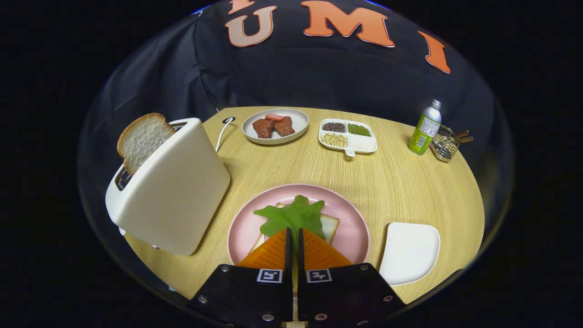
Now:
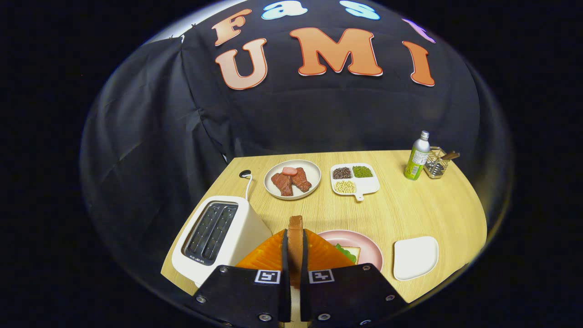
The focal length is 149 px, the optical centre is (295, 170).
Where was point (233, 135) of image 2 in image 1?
[230, 91]
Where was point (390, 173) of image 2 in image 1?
[392, 140]
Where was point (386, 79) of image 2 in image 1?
[397, 52]
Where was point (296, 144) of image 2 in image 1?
[293, 101]
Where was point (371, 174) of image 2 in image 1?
[369, 134]
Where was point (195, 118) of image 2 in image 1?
[194, 73]
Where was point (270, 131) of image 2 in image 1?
[267, 86]
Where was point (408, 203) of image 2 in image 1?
[410, 174]
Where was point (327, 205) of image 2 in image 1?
[308, 156]
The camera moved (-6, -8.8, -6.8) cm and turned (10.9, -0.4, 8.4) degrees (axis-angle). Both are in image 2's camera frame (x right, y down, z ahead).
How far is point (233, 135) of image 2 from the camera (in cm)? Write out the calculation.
In image 1: (230, 91)
Lens distortion: too large to triangulate
Depth by eye ~ 89.6 cm
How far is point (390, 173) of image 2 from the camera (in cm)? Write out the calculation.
In image 1: (392, 140)
Lens distortion: too large to triangulate
Depth by eye ~ 46.6 cm
